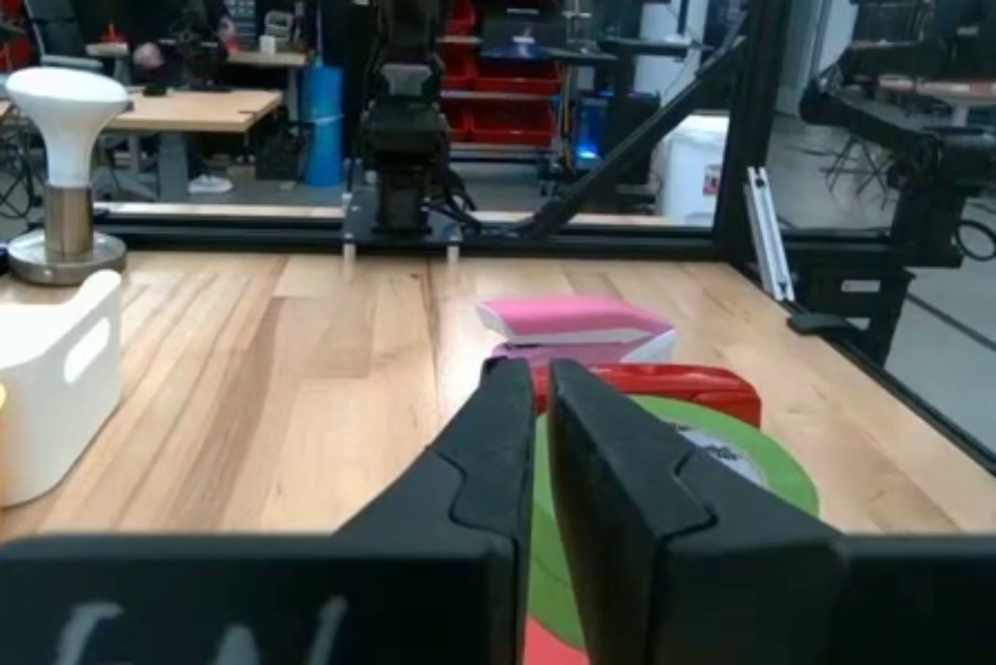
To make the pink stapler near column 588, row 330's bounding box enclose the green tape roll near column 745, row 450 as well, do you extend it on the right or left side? right
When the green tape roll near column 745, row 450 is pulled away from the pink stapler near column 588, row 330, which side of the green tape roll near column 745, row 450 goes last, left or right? left
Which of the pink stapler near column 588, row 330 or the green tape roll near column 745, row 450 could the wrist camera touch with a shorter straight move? the green tape roll
